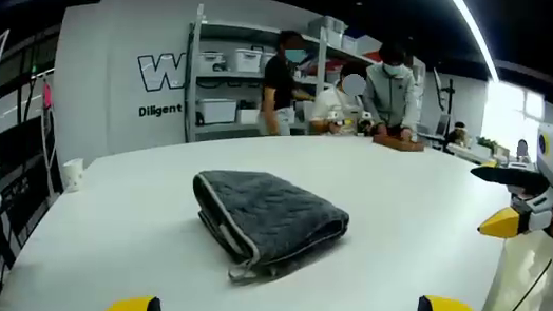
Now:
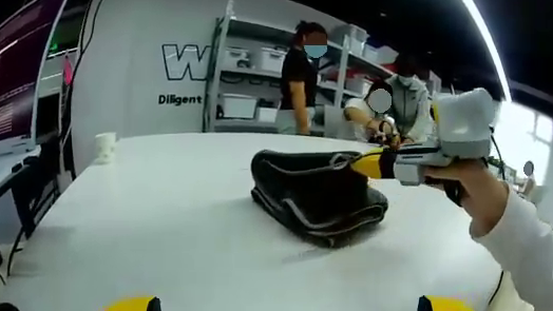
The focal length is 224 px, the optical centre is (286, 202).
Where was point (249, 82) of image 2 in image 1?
[227, 85]
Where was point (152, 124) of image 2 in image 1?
[134, 138]
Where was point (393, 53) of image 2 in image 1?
[374, 42]
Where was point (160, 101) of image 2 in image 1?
[141, 114]
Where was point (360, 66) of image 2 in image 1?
[340, 58]
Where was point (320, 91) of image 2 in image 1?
[300, 87]
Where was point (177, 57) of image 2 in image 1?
[154, 67]
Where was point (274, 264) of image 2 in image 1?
[207, 299]
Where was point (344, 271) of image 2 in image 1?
[284, 306]
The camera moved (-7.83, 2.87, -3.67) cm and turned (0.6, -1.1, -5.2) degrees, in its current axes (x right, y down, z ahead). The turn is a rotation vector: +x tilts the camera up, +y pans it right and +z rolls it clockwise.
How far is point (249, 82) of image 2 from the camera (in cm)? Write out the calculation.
In image 1: (227, 85)
Lens distortion: too large to triangulate
Depth ≈ 255.1 cm
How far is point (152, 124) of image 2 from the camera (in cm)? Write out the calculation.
In image 1: (134, 138)
Lens distortion: too large to triangulate
Depth ≈ 215.5 cm
